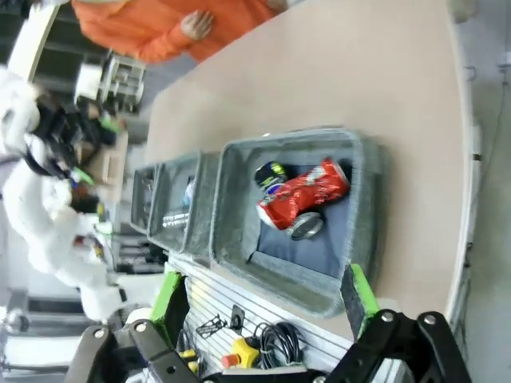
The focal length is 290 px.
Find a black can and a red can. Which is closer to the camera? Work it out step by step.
Black can: at (270, 175), depth ≈ 46.4 cm
Red can: at (323, 183), depth ≈ 38.1 cm
Compare the depths: 38.1 < 46.4
Answer: red can
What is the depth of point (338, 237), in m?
0.398
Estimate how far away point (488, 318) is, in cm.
77.4
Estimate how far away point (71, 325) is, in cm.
410.9
